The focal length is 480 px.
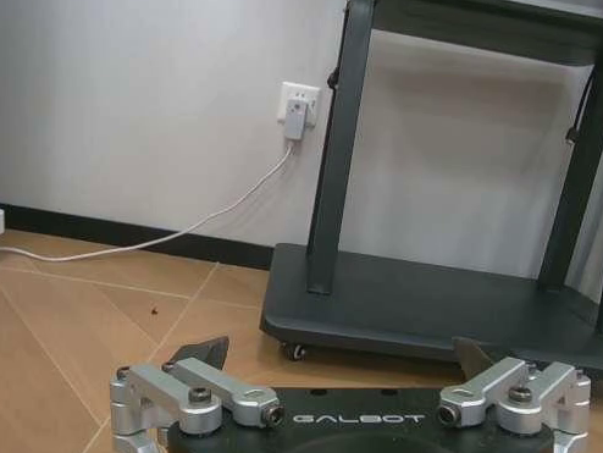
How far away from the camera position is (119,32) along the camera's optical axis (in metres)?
1.05

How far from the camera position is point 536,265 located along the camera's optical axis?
112.5cm

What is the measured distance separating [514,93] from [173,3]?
30.04 inches

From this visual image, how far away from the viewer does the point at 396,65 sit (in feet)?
3.42

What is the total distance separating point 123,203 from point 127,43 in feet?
1.16

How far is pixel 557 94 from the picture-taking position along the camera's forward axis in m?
1.04

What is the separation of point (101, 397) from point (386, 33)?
87.5cm

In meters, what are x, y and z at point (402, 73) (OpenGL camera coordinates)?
(0.220, 0.333, -1.044)

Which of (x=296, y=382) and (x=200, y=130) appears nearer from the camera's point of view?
(x=296, y=382)

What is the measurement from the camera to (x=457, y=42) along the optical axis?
95.0 cm

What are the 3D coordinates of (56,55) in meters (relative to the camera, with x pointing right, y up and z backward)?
(-0.534, 0.373, -1.065)

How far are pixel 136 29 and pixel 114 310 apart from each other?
612 mm

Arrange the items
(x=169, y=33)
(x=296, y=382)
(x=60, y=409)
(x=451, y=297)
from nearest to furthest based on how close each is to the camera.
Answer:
(x=60, y=409), (x=296, y=382), (x=451, y=297), (x=169, y=33)

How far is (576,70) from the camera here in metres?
1.03

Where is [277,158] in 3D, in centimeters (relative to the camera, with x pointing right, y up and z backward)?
(-5.4, 15.5, -109.6)

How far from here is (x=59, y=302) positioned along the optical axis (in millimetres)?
820

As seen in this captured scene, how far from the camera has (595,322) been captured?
0.86 m

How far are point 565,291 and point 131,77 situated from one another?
1.07 metres

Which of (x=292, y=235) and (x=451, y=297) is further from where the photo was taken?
(x=292, y=235)

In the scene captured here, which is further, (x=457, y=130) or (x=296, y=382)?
(x=457, y=130)

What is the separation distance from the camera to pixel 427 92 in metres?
1.05

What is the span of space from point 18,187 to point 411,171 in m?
0.91

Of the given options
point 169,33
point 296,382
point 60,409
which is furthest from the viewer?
point 169,33
